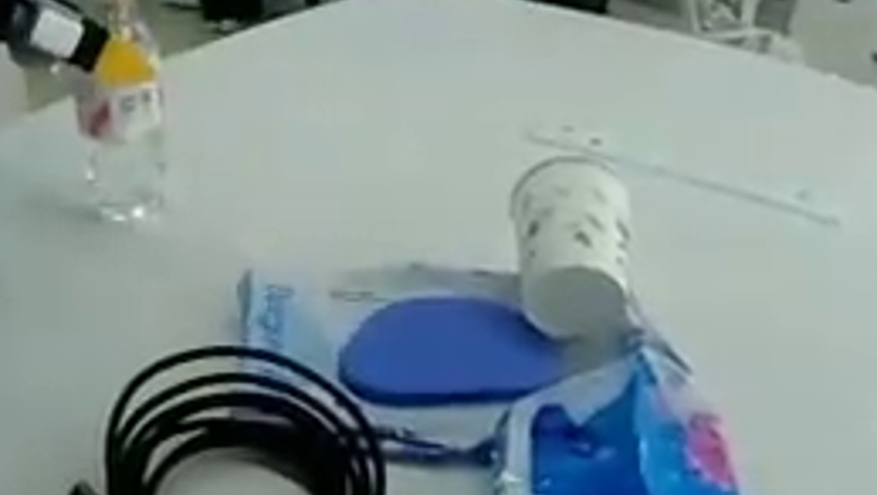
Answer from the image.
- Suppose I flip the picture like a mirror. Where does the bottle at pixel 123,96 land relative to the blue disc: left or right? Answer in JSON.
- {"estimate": "right"}
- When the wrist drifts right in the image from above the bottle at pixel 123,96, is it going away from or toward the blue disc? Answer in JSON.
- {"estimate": "toward"}
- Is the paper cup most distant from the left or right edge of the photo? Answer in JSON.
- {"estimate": "left"}
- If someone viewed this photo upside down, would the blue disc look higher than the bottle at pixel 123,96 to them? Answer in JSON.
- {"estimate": "yes"}
